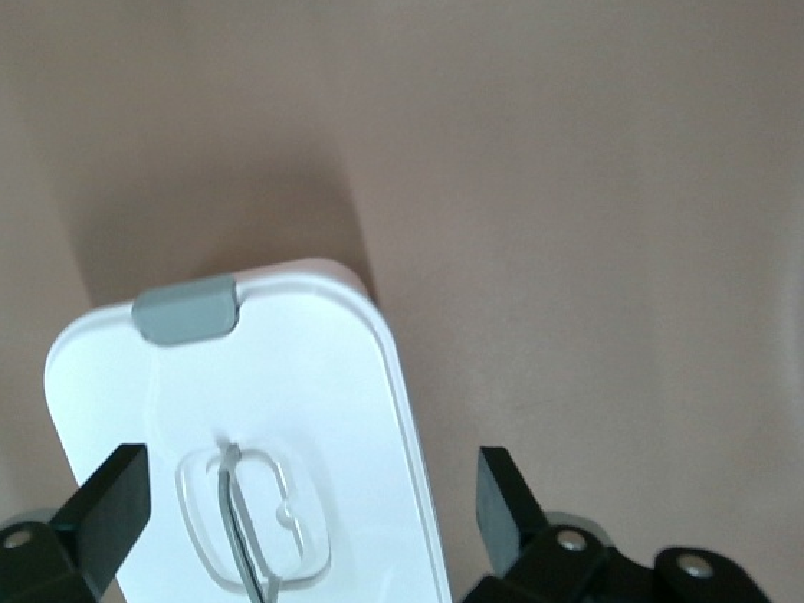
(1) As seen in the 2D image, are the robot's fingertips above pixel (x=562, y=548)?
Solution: Yep.
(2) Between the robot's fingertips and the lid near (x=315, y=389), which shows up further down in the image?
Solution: The robot's fingertips.
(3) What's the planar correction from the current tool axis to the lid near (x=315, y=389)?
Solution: Left by 1.0 centimeters, down by 3.1 centimeters.
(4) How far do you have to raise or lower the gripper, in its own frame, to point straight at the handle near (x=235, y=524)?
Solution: Down by 13.0 centimeters.
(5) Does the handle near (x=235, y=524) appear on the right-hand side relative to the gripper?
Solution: Nope.
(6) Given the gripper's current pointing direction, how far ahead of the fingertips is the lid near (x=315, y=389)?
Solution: 18.2 centimeters.
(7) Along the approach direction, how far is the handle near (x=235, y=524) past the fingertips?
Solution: 19.8 centimeters.
